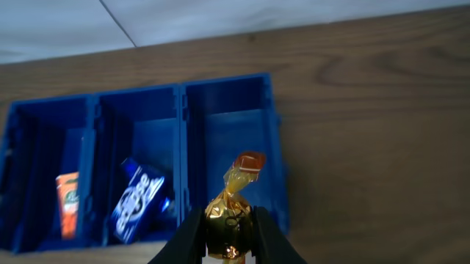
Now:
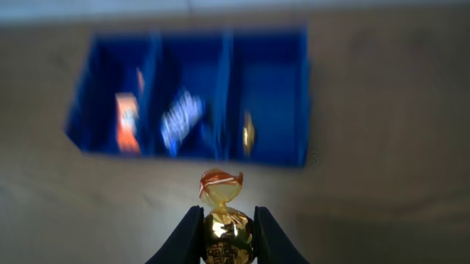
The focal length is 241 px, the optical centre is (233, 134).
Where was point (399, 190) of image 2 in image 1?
[391, 239]
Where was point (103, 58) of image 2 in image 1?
[28, 128]
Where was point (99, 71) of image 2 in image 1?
[25, 146]
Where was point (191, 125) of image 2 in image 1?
[149, 206]
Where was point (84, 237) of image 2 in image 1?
out of view
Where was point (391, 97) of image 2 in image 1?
[368, 131]
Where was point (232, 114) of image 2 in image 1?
[197, 182]
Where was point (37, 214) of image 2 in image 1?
out of view
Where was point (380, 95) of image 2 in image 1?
[356, 131]
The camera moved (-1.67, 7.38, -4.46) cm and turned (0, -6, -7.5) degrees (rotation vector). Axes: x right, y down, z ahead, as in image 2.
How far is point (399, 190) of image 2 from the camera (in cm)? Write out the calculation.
In image 1: (391, 239)
Lens distortion: small
With the camera's turn undone = (391, 239) rotated by (0, 6, 7.5) degrees = (413, 270)
Parallax in y = 270 − 190 = 80 px
Pixels from centre = 270 − 134 = 136 px
Depth = (focal length × move down − pixels from centre × move ahead) ÷ parallax = (241 × 7.38 − 136 × (-4.46)) ÷ 80 = (1778.58 − (-606.56)) ÷ 80 = 2385.14 ÷ 80 = 29.8 cm
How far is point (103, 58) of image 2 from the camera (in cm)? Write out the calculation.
In image 1: (28, 128)
Lens distortion: small
With the camera's turn undone = (28, 128) rotated by (0, 6, 7.5) degrees = (70, 105)
Parallax in y = 105 − 58 = 47 px
Pixels from centre = 105 − 134 = -29 px
Depth = (focal length × move down − pixels from centre × move ahead) ÷ parallax = (241 × 7.38 − (-29) × (-4.46)) ÷ 47 = (1778.58 − 129.34) ÷ 47 = 1649.24 ÷ 47 = 35.1 cm
